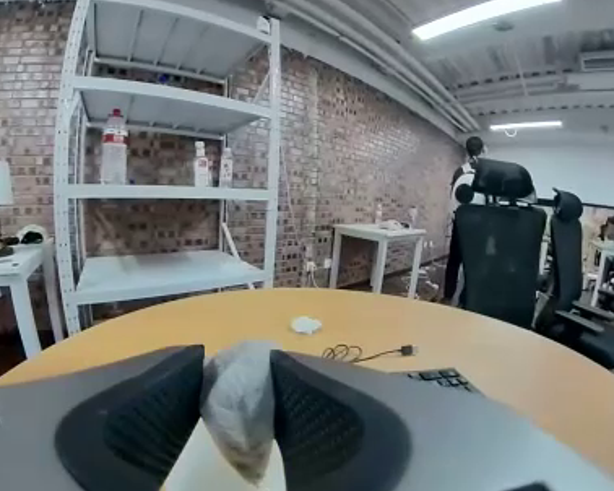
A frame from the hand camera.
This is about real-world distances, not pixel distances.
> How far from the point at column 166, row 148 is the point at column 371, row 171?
I'd say 2.02 m.
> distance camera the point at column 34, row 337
Depth: 0.49 m.
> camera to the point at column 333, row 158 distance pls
That's 2.20 m.
